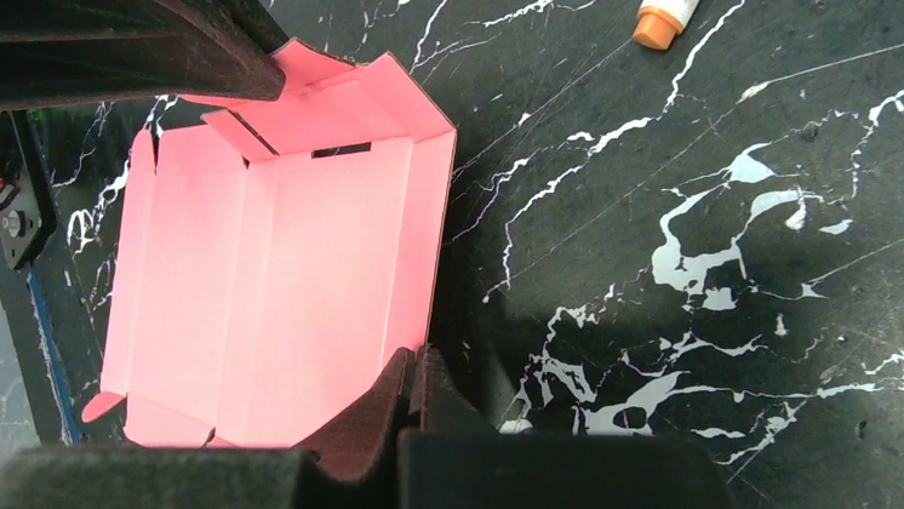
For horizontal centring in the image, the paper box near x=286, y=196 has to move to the right.
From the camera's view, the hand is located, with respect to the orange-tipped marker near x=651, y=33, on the left.
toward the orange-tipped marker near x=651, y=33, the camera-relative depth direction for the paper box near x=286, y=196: closer
